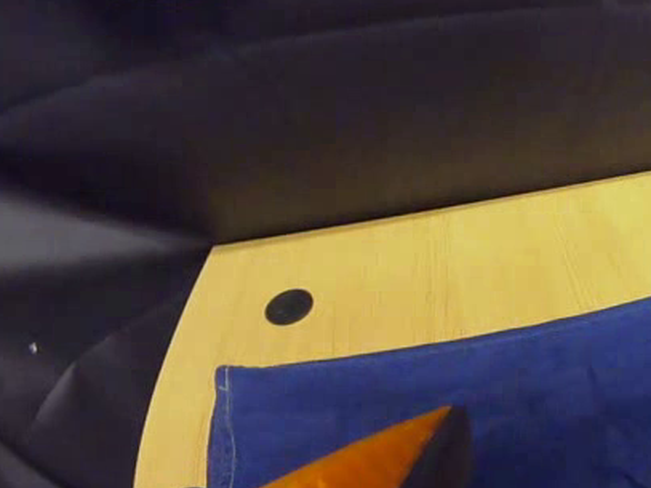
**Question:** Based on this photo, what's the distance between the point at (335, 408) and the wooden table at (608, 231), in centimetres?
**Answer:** 32.1 cm.

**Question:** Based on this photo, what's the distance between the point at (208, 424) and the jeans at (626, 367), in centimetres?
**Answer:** 35.3 cm.

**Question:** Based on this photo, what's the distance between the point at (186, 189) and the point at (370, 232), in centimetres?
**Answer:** 21.2 cm.

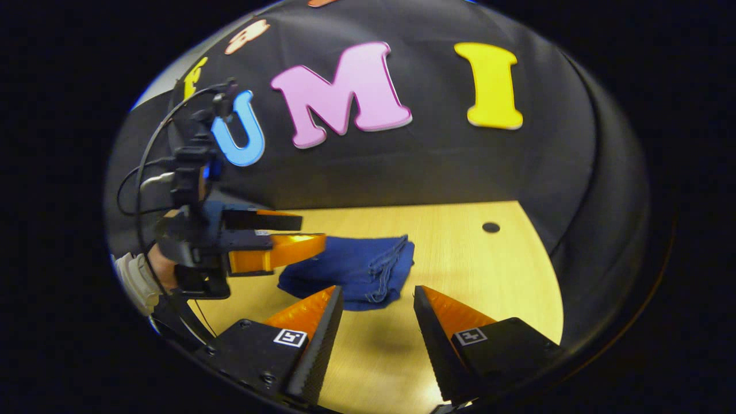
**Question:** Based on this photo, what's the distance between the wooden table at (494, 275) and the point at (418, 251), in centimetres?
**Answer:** 20.9 cm.

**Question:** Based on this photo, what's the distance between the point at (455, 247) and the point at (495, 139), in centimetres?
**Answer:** 36.0 cm.

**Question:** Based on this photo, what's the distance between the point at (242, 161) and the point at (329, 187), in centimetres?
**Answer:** 41.0 cm.

